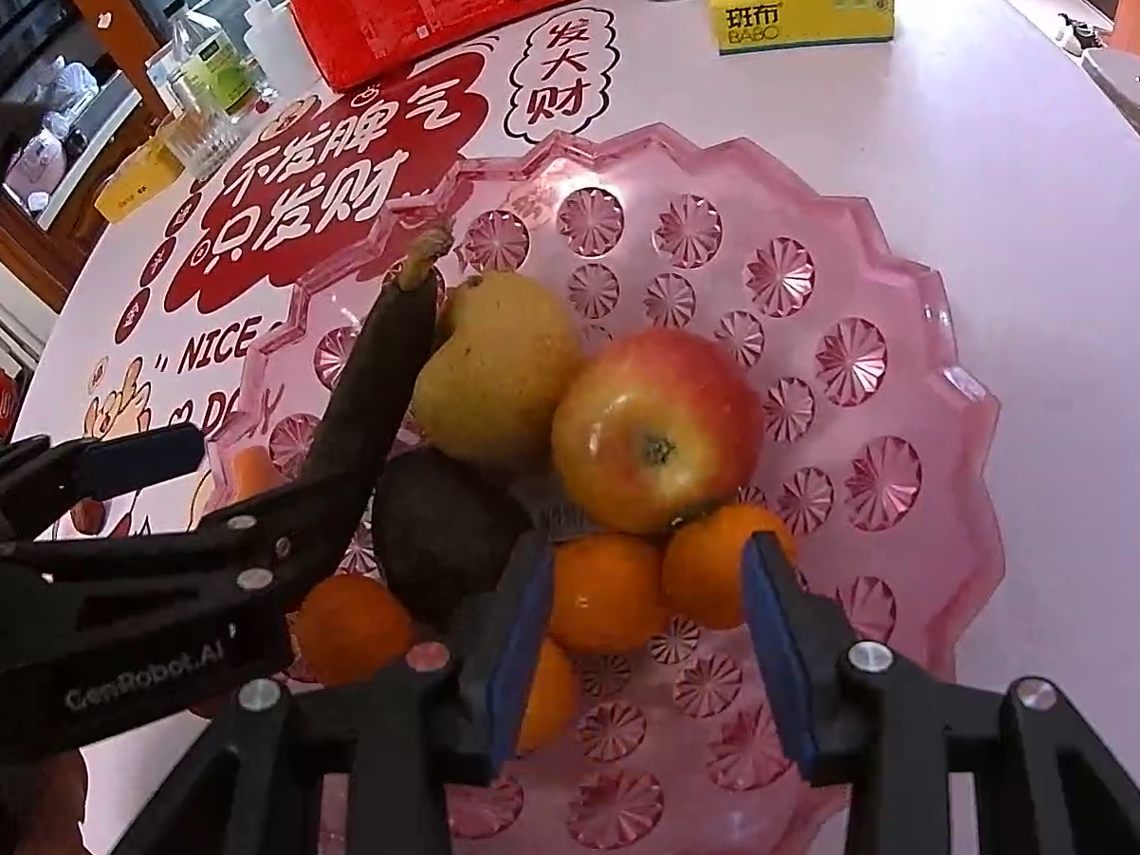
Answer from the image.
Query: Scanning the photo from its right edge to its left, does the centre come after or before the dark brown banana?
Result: Before.
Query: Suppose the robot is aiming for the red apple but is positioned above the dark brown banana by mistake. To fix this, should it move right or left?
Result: Right.
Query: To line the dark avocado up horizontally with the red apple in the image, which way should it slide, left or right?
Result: Right.
